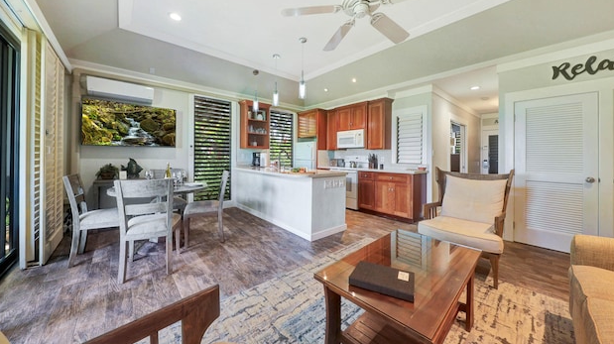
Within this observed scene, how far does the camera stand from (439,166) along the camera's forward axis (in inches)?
187

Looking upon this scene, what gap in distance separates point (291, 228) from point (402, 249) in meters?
1.97

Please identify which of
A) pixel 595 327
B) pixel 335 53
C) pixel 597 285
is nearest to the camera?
pixel 595 327

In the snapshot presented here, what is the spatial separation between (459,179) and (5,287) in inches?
181

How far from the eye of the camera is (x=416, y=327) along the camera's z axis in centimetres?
94

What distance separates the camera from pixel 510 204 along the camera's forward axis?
10.6 ft

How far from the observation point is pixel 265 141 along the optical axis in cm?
545

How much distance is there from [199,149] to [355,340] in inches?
175

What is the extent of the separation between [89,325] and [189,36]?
11.7 ft

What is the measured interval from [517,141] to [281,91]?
14.4 feet

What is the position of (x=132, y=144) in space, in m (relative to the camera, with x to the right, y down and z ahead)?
(-2.97, -0.47, 3.96)

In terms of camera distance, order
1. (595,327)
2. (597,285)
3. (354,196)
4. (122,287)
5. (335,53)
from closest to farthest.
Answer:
(595,327) < (597,285) < (122,287) < (335,53) < (354,196)

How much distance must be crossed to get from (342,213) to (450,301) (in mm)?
2459

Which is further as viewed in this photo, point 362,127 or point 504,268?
point 362,127

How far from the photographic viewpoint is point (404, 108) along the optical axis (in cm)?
478

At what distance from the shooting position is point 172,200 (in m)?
2.26

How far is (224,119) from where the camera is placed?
5033 millimetres

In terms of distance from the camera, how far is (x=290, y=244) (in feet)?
9.85

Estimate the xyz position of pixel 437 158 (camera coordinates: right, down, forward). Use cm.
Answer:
(264, -28, 464)

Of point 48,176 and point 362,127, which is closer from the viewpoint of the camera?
point 48,176

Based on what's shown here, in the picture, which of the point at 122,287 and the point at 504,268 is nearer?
the point at 122,287

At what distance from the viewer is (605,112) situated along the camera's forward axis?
8.37 ft

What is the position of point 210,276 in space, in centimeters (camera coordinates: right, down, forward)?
(-92, 99, 221)
